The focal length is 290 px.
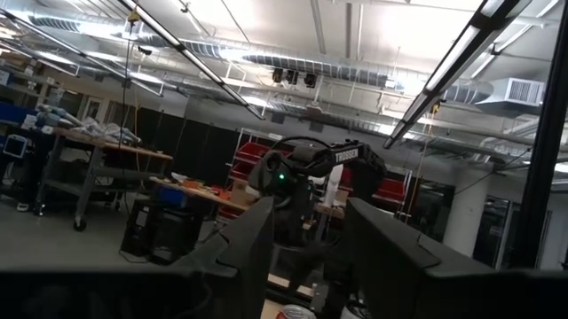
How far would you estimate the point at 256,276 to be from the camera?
74mm

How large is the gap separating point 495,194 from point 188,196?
4.52m

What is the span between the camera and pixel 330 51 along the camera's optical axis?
3677mm

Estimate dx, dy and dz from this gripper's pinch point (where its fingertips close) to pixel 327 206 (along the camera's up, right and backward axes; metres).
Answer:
(-0.338, 0.319, -2.191)

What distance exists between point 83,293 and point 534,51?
3773 mm

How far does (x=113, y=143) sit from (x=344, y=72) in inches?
112.75

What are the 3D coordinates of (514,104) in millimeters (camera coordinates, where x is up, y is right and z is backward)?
(608, 2388, -2975)

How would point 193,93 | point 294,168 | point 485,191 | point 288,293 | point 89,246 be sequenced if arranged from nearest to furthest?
point 294,168 → point 288,293 → point 89,246 → point 485,191 → point 193,93

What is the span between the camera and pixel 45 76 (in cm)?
476.4

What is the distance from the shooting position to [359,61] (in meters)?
3.52

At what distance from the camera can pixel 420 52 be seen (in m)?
3.25

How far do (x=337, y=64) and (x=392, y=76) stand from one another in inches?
26.50

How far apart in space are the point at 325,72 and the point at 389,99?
4.186ft

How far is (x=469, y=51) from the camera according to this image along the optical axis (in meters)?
1.86

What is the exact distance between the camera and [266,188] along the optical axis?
1.573 ft

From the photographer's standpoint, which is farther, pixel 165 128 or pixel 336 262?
pixel 165 128

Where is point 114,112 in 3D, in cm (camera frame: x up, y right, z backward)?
(84.5, -292.8, -489.8)

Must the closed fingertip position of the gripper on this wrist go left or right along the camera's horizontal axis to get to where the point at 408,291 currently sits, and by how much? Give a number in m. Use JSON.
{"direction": "right", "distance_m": 0.017}

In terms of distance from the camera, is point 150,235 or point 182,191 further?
point 182,191

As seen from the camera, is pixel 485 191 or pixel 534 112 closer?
pixel 534 112

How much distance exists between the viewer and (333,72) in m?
3.65

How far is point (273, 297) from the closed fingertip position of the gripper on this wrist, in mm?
721

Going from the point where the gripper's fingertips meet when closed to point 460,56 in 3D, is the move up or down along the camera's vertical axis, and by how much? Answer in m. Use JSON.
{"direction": "up", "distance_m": 0.747}

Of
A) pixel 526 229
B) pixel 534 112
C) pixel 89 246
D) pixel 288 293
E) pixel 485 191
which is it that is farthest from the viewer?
pixel 485 191

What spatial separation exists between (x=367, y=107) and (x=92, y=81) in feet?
15.42

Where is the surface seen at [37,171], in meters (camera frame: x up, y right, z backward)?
(-0.104, -2.776, -3.187)

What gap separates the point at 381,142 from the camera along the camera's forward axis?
4.82 meters
